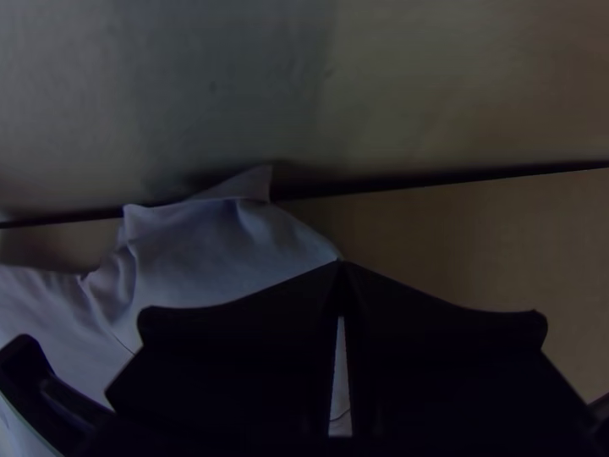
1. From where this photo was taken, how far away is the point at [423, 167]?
178 millimetres.
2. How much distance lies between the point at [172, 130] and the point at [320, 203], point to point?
101 millimetres.
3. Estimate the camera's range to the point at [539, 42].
75 millimetres.
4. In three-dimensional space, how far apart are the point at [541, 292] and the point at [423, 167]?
123 millimetres.
